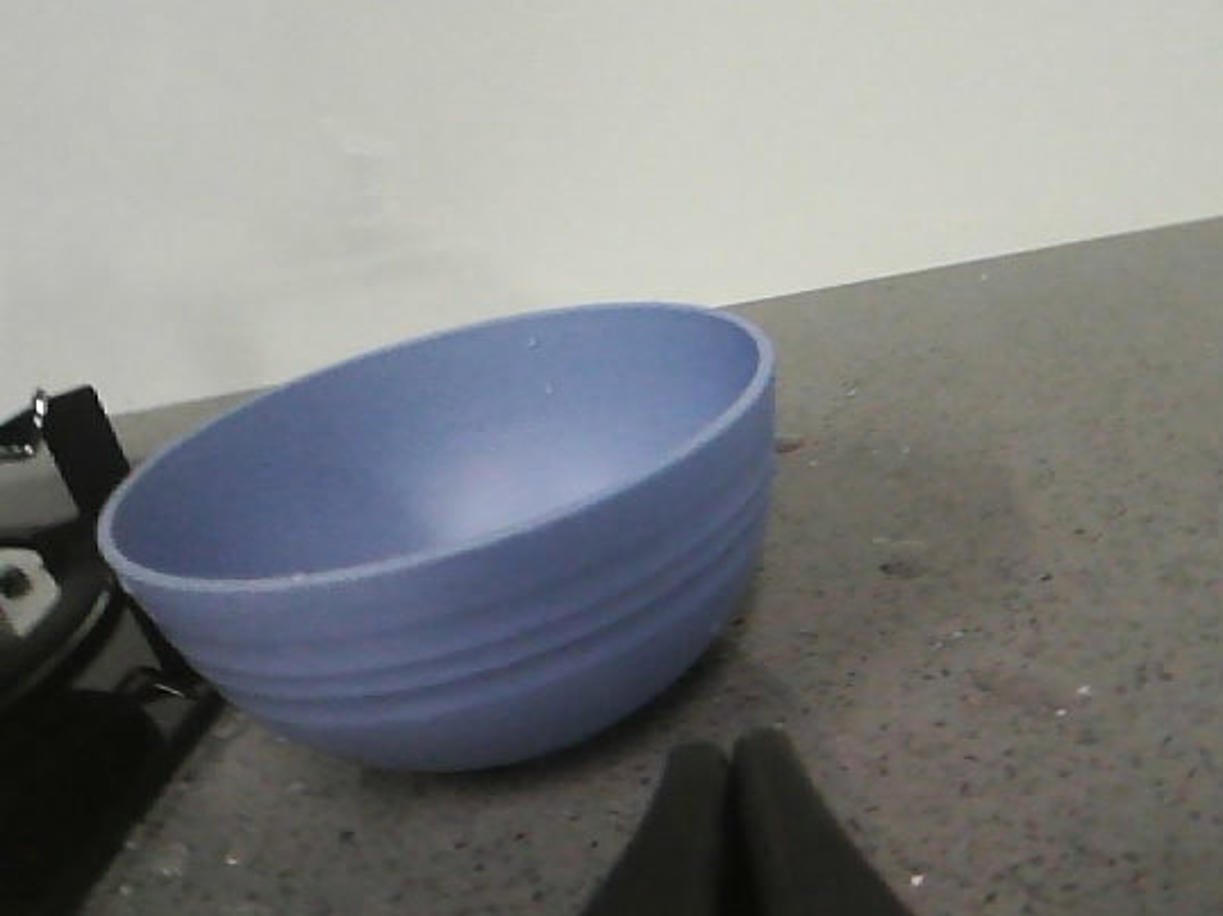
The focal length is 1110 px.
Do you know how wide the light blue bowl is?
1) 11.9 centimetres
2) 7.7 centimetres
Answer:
1
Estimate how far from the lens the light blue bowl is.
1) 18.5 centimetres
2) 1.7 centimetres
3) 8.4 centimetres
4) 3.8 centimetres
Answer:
1
